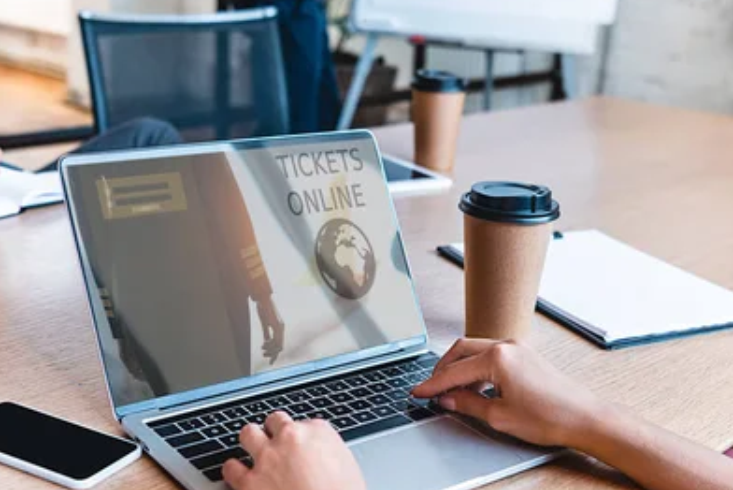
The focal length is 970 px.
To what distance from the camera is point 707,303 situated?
1.03 meters

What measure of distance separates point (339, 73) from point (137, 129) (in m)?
2.36

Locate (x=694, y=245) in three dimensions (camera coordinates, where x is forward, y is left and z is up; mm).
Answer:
(1254, -426, -1)

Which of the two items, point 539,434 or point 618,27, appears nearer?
point 539,434

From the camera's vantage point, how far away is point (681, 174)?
5.30ft

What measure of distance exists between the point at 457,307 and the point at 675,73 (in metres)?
3.08

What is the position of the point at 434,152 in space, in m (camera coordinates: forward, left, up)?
(1.50, -0.11, 0.14)

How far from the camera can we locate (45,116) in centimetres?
445

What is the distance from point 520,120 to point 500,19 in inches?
44.0

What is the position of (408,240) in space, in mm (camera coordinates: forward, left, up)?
(1207, -52, 6)

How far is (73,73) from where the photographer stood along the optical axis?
4852 millimetres

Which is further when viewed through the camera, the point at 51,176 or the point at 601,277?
the point at 51,176

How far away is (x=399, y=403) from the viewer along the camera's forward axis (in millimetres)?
778

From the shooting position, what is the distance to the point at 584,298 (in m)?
1.02

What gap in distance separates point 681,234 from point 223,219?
73 cm

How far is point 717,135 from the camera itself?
6.38 ft

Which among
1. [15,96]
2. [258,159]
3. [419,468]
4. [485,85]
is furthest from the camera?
[15,96]

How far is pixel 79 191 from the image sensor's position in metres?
0.74

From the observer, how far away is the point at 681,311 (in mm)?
1008

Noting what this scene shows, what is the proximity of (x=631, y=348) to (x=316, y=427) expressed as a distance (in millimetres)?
412

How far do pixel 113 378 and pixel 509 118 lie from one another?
1.36 metres

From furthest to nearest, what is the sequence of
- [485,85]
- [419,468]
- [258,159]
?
[485,85], [258,159], [419,468]

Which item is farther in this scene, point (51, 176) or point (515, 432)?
point (51, 176)
